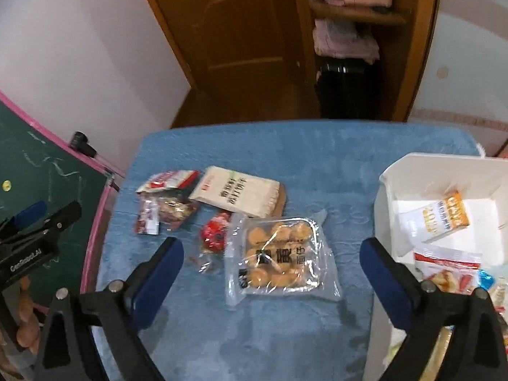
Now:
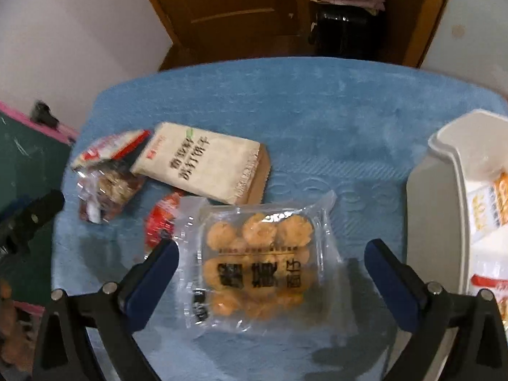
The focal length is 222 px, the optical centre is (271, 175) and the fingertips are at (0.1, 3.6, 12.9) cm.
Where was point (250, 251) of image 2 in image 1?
[276, 242]
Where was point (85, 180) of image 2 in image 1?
[147, 202]
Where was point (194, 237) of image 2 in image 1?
[240, 237]
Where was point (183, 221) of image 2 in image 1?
[232, 228]
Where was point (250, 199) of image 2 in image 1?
[274, 215]
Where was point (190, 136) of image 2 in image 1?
[233, 177]
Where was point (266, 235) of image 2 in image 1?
[285, 233]
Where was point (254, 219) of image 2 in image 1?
[277, 225]
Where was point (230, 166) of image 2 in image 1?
[261, 196]
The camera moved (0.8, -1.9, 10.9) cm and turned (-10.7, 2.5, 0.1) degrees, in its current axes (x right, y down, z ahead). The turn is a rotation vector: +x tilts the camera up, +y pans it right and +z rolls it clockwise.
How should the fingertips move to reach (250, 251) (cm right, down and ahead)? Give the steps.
Match in image 1: (276, 242)
Lens distortion: small
With the camera's turn undone = (276, 242) rotated by (10.7, -2.5, -0.1) degrees = (266, 199)
Parallax in y = 199 - 251 = -52 px
Pixels from centre = 199 - 175 = 24 px
Depth = (focal length * move down - pixels from centre * move ahead) / parallax = (222 * (-1.9) - 24 * 10.9) / (-52) = (-421.8 - 261.6) / (-52) = -683.4 / (-52) = 13.1 cm
Right of the camera: about -1.3 cm
Down from the camera: about 4.7 cm
Offset = (right, down, depth) - fingertips = (-1.3, 4.7, 13.1) - (0.1, 3.6, 12.9) = (-1.4, 1.1, 0.2) cm
Between the fingers? maybe
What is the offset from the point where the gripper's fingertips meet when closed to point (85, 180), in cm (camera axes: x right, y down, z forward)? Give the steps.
Match in image 1: (147, 202)
Lens distortion: too large to triangulate
Depth: about 18.8 cm
Right of the camera: about -21.4 cm
Down from the camera: about 0.5 cm
Offset = (right, down, depth) - fingertips = (-21.4, 0.5, 18.8) - (0.1, 3.6, 12.9) = (-21.5, -3.1, 5.9) cm
Between the fingers? no
